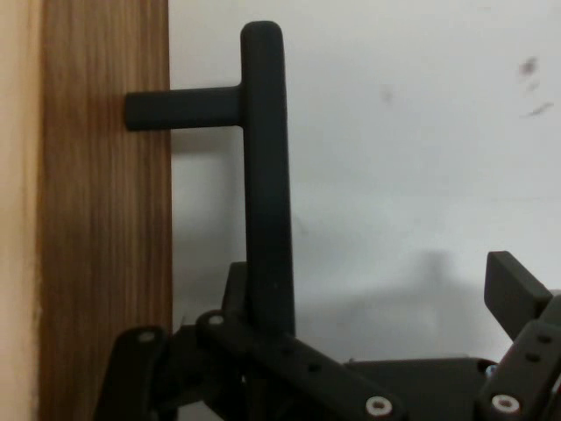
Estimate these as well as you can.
| pixel (181,222) depth from viewpoint | 9 inches |
| handle (x, y) | (266,193) |
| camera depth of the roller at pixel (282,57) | no roller visible |
| camera-to-pixel (290,86) distance | 10 inches |
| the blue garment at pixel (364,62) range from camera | not visible |
